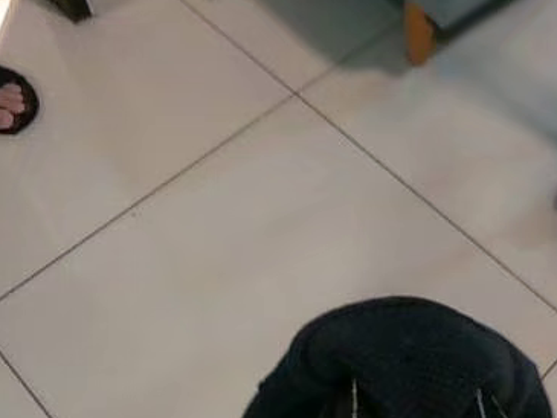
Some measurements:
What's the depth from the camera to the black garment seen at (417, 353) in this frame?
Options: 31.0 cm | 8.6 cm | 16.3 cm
8.6 cm
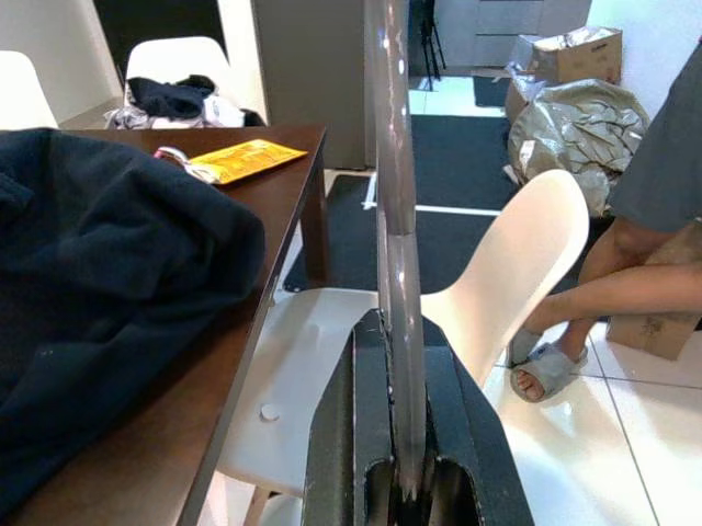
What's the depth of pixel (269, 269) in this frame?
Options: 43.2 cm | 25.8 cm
43.2 cm
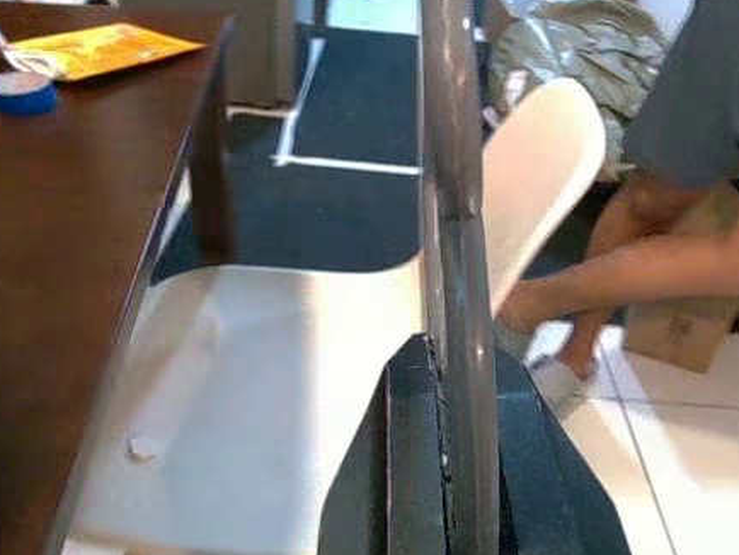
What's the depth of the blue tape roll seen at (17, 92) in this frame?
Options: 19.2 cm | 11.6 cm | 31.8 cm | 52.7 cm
52.7 cm
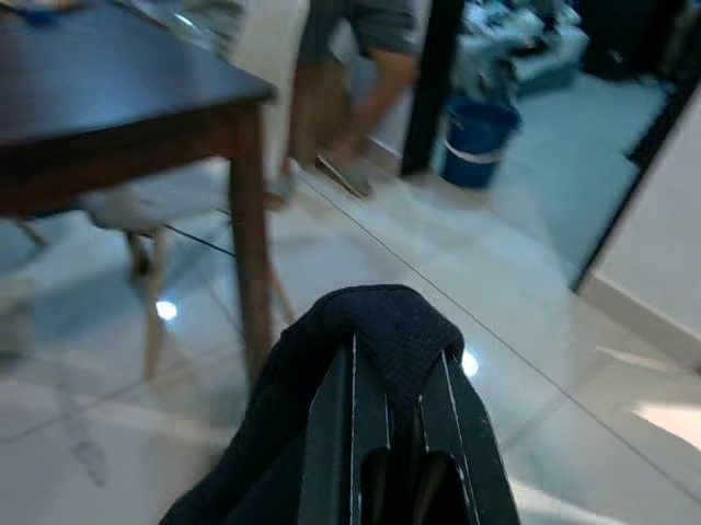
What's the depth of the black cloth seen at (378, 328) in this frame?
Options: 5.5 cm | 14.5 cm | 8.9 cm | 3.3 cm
8.9 cm
